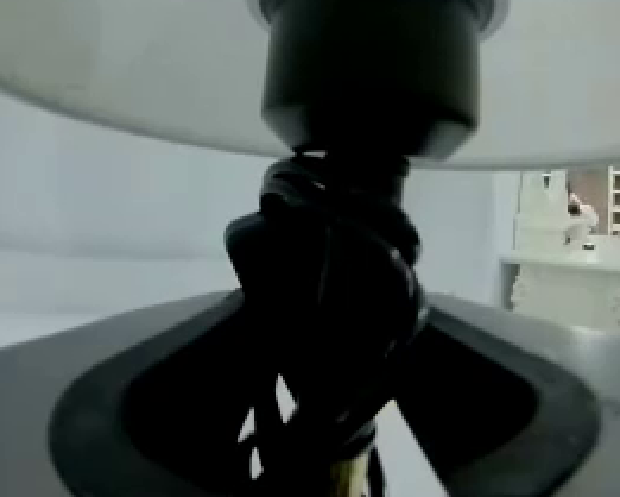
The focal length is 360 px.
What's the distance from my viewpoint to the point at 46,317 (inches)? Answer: ~15.4 in
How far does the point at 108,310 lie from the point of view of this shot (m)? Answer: ~0.439 m
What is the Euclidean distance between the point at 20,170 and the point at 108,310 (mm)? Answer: ~198 mm
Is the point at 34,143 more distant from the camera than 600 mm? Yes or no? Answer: No
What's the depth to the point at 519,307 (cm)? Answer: ~123.3 cm
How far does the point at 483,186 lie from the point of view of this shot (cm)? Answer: ~103.2 cm
